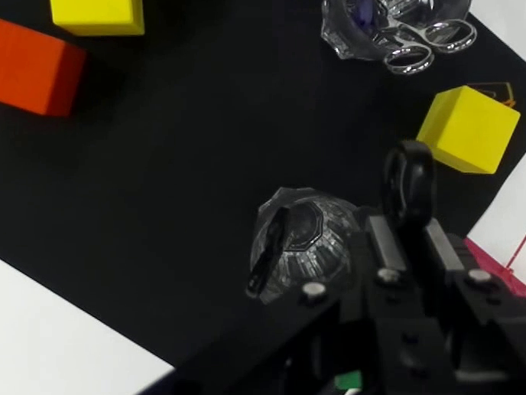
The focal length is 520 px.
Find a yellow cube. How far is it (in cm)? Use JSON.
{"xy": [470, 123], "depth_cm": 37.6}
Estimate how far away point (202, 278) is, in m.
0.418
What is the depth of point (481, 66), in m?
0.427
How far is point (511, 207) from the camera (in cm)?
44.7
